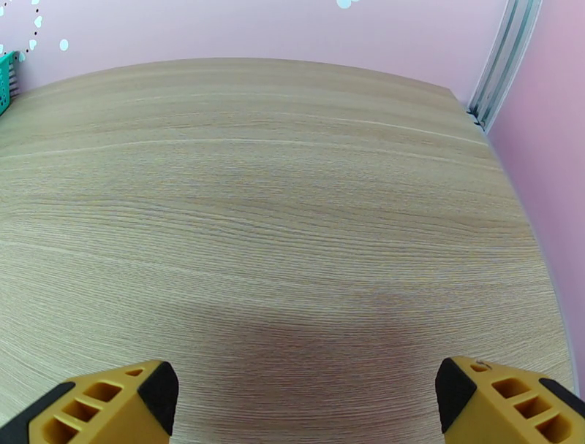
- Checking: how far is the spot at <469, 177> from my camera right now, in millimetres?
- The depth is 264 mm.
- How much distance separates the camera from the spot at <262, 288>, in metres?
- The camera is 0.176 m from the spot at <262, 288>.
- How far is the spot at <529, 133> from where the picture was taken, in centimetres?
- It's 30.8 cm away.
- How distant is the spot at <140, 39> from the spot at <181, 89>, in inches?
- ~5.9 in
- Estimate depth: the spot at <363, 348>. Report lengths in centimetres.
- The camera is 16.0 cm from the spot at <363, 348>.
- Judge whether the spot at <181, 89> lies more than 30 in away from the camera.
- No
